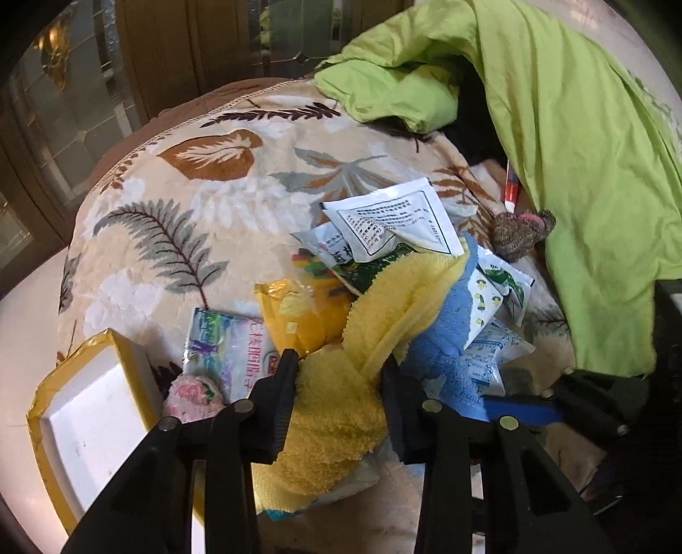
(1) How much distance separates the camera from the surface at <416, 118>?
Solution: 28.2 cm.
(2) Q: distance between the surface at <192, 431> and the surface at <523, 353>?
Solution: 21.9 cm.
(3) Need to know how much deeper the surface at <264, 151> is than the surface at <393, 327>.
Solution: 17.3 cm.
